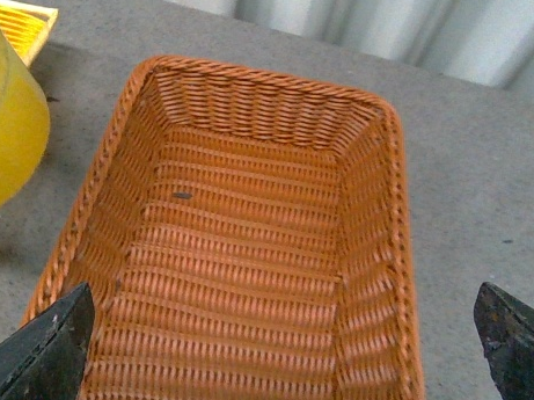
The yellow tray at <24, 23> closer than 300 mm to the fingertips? No
